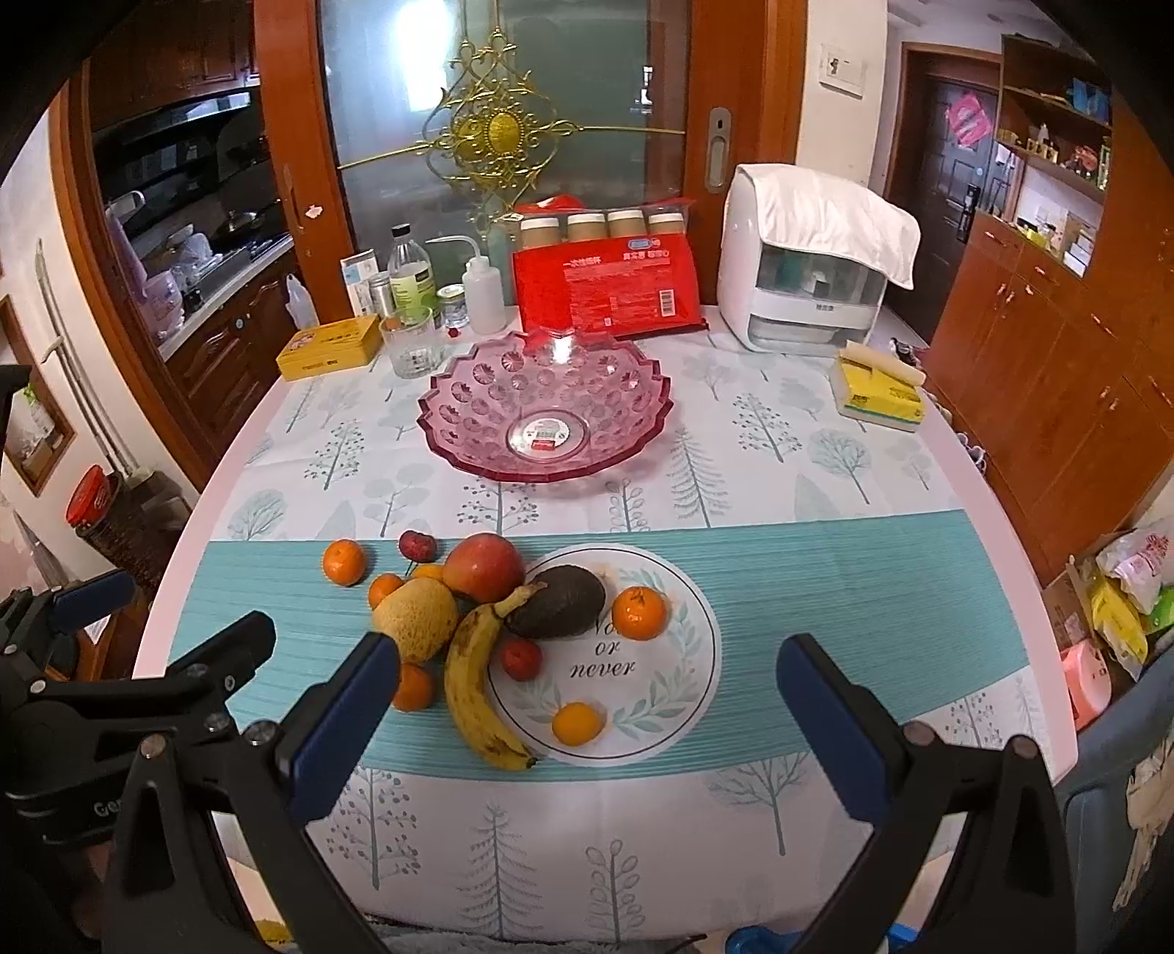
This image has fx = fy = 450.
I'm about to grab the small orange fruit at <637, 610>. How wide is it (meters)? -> About 0.046 meters across.
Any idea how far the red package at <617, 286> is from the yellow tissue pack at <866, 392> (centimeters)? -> Roughly 38.4 centimeters.
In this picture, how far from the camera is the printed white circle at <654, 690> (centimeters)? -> Approximately 33.8 centimeters.
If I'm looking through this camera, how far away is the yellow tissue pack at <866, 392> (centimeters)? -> It's 51.9 centimeters away.
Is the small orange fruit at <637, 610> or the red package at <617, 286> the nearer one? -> The closer one is the small orange fruit.
